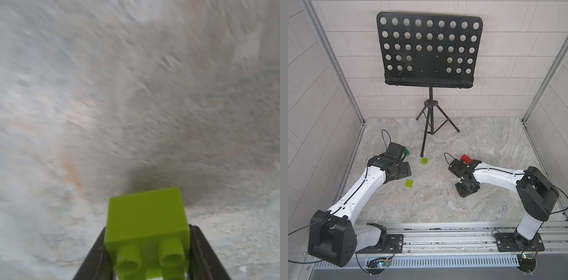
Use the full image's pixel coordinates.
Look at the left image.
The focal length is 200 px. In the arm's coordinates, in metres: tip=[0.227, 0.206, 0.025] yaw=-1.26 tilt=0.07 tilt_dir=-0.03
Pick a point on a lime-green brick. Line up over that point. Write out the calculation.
Lime-green brick: pixel (148, 218)
Spot straight below the gripper: (151, 233)
Error right in the image ≈ -0.002 m
Error up in the image ≈ 0.021 m
Image right, in the arm's axes = (cos(yaw), sin(yaw)) = (cos(-1.26), sin(-1.26)) = (0.306, -0.952)
Image up, in the arm's axes = (-sin(yaw), cos(yaw)) = (0.952, 0.306)
Move = error right × image right + error up × image up = -0.002 × (0.306, -0.952) + 0.021 × (0.952, 0.306) = (0.019, 0.008) m
Goal = tip + move = (0.227, 0.206) + (0.019, 0.008) = (0.246, 0.214) m
Length of the move = √(0.019² + 0.008²) = 0.021 m
Lined up before moving (within 0.02 m)? 0.021 ≥ 0.02, so no
